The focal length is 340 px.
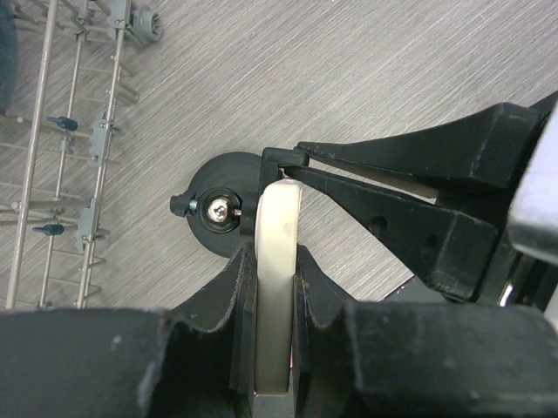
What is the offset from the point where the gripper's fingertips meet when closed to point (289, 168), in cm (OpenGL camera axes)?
(0.9, 4.1, -3.2)

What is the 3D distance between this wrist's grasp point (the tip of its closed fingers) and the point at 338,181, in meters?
0.044

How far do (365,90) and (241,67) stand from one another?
0.444ft

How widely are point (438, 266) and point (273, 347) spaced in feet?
0.180

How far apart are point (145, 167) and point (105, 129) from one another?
8.6 centimetres

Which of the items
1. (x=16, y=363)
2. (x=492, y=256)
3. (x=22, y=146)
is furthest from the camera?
(x=22, y=146)

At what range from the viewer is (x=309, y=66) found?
36.6 centimetres

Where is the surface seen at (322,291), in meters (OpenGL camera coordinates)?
(0.012, -0.022, -0.095)

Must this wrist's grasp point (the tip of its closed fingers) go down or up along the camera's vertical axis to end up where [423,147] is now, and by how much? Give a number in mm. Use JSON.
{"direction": "up", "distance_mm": 41}

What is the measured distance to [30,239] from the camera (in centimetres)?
37.2

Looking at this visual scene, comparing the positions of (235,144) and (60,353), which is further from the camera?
(235,144)

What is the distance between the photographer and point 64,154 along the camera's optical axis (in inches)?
13.11

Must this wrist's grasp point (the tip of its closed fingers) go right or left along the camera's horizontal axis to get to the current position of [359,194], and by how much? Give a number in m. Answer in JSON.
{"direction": "right", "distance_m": 0.037}

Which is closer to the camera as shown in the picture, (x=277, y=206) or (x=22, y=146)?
(x=277, y=206)

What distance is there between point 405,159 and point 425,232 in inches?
1.41

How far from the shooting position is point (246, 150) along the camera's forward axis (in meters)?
0.369

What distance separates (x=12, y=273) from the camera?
0.215 meters

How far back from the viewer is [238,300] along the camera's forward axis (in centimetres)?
8.8

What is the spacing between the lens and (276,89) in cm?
36.7

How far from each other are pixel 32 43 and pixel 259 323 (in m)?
0.430

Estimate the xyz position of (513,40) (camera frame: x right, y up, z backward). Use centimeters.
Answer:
(25.1, 18.3, -36.3)

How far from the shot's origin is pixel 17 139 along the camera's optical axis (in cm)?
36.9

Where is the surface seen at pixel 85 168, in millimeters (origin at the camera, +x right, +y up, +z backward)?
(-211, 46, -369)

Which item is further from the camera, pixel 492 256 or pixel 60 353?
pixel 492 256

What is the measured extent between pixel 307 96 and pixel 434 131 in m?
0.269

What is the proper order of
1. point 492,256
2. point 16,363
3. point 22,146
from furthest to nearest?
point 22,146 → point 492,256 → point 16,363

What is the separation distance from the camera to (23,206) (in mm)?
211
